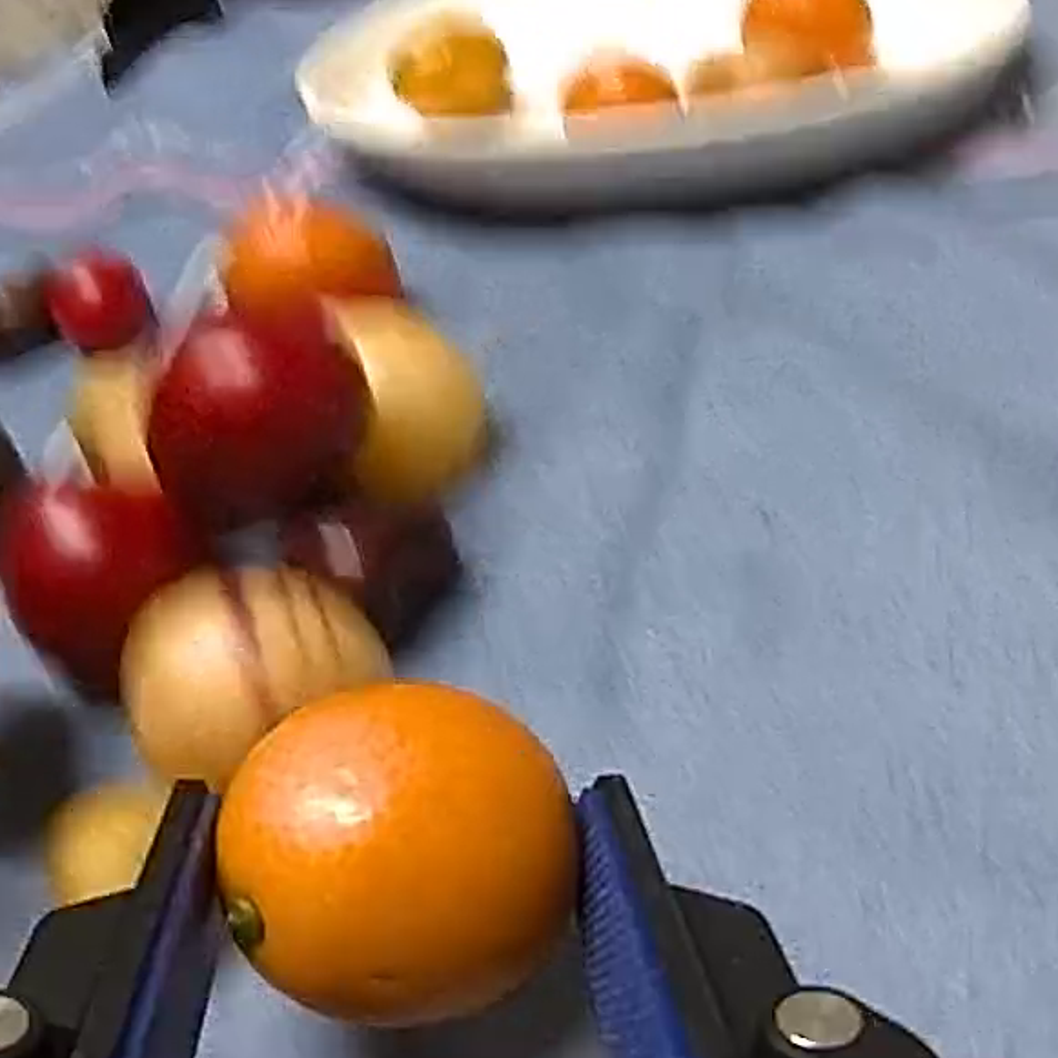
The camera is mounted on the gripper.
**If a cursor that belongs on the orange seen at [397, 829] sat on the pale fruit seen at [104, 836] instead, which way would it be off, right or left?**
left

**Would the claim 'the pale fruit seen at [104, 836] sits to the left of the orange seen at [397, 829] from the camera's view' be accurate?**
yes

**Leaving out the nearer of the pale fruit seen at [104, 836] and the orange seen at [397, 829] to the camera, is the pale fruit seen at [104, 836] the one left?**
yes

